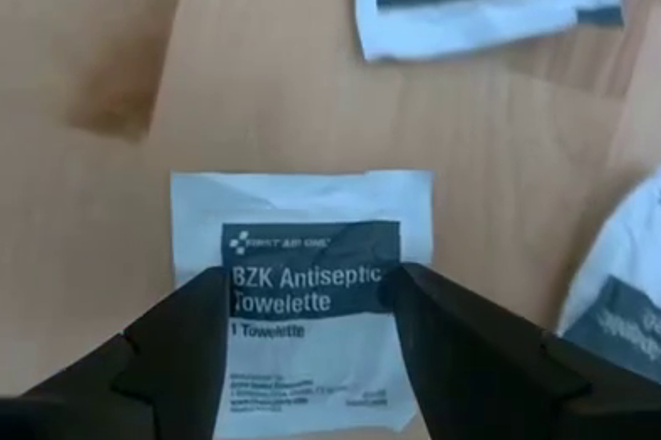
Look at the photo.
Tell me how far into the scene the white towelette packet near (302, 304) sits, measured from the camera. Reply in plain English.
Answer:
Close to 4.3 in.
